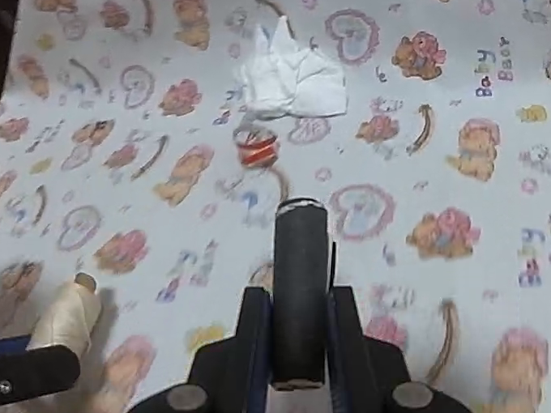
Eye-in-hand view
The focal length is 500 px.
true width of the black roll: 0.6 in
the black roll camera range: 4.7 in
